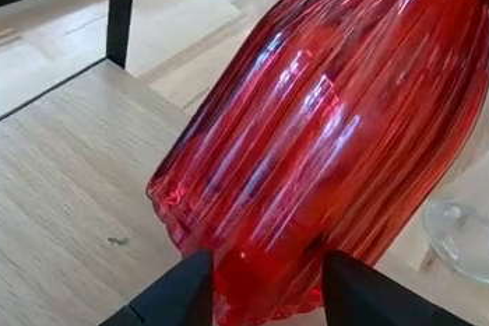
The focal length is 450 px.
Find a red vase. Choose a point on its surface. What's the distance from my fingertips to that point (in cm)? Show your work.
Where the fingertips would meet: at (275, 270), depth: about 11.0 cm
Red vase: at (316, 150), depth: about 9.6 cm
Ahead = object depth - fingertip depth = 9.6 - 11.0 = -1.4 cm
Right of the fingertips: about 0.8 cm
Down from the fingertips: about -2.8 cm
Straight-line distance = sqrt(ahead^2 + right^2 + down^2) = sqrt((-1.4)^2 + 0.8^2 + (-2.8)^2) = 3.2 cm
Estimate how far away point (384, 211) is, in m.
0.105
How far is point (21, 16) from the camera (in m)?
0.261
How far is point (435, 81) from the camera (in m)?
0.094
